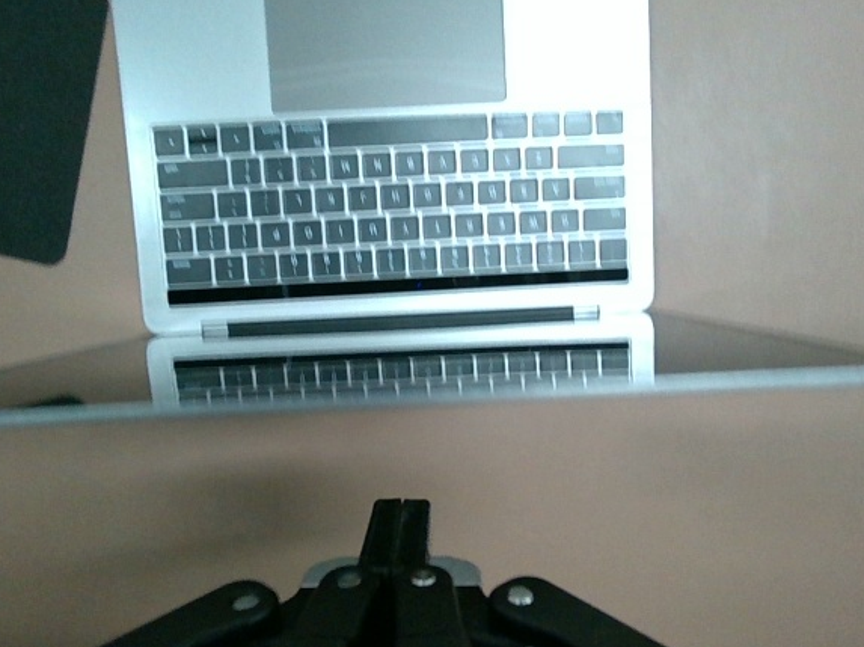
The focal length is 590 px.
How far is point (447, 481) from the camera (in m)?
0.361
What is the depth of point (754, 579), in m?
0.373
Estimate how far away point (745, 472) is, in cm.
36.7
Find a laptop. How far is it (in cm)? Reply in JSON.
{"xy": [398, 137], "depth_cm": 33.6}
